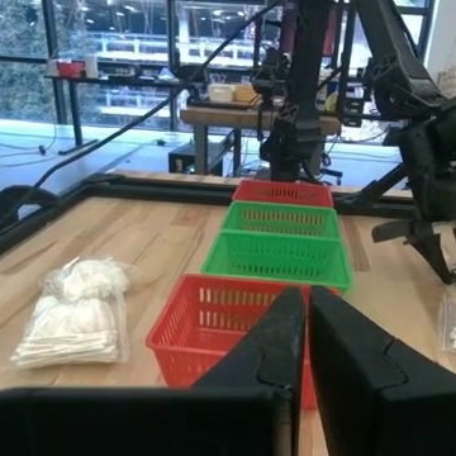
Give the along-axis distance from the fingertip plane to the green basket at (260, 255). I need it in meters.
0.374
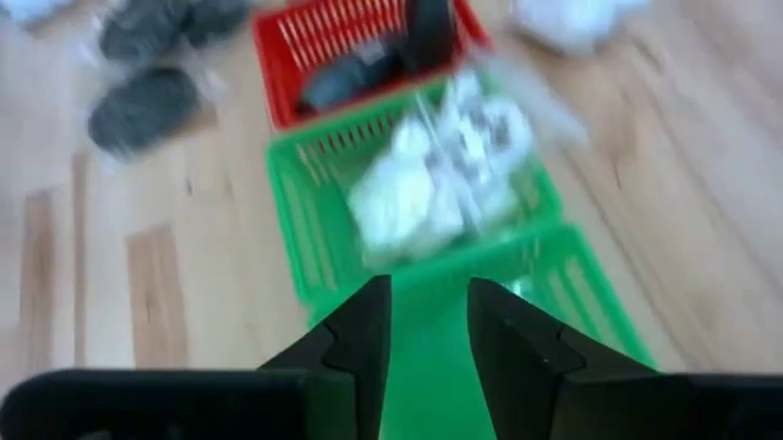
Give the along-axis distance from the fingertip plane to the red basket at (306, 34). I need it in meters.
0.256
